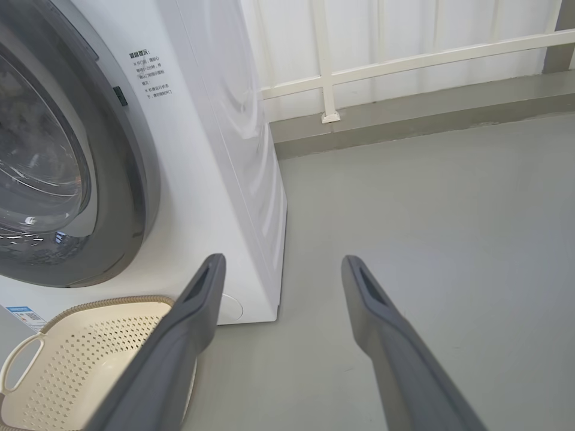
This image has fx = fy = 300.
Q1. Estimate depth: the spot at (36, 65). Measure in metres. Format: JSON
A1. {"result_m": 0.249}

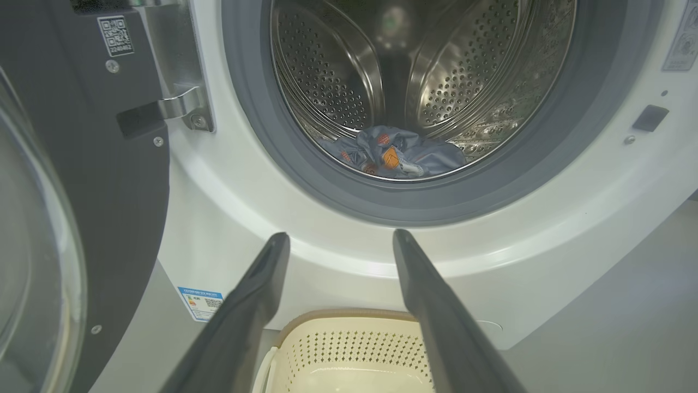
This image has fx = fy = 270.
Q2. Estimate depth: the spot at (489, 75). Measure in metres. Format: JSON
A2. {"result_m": 0.478}

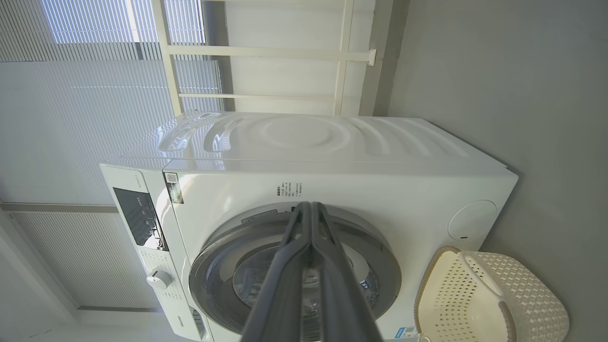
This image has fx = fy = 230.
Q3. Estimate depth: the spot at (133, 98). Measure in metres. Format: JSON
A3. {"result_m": 1.100}

